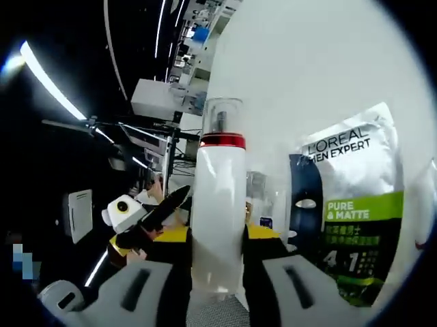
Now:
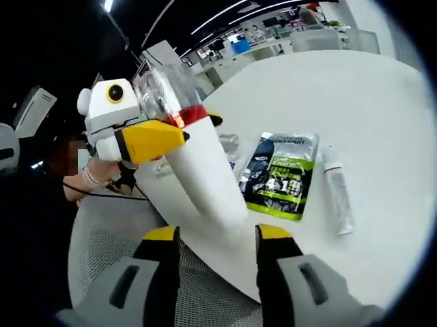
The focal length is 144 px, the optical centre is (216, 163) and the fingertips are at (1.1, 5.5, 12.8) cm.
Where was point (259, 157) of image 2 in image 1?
[303, 202]
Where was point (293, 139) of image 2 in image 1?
[347, 143]
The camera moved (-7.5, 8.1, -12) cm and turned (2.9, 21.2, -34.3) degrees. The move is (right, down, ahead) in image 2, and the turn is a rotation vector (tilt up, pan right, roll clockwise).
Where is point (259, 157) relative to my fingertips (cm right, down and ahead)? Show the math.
Match in image 1: (303, 202)
Lens distortion: too large to triangulate
Estimated depth ≈ 24.9 cm
Right of the camera ≈ 7.6 cm
Down from the camera ≈ -1.0 cm
Offset = (right, down, depth) − fingertips = (7.6, -1.0, 24.9) − (1.1, 5.5, 12.8) = (6.5, -6.5, 12.1) cm
If I closed now, would that point be between the fingertips? no
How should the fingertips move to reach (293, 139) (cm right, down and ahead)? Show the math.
Match in image 1: (347, 143)
Lens distortion: too large to triangulate
Estimated depth ≈ 22.9 cm
Right of the camera ≈ 13.6 cm
Down from the camera ≈ -4.2 cm
Offset = (right, down, depth) − fingertips = (13.6, -4.2, 22.9) − (1.1, 5.5, 12.8) = (12.5, -9.7, 10.1) cm
If I closed now, would that point be between the fingertips? no
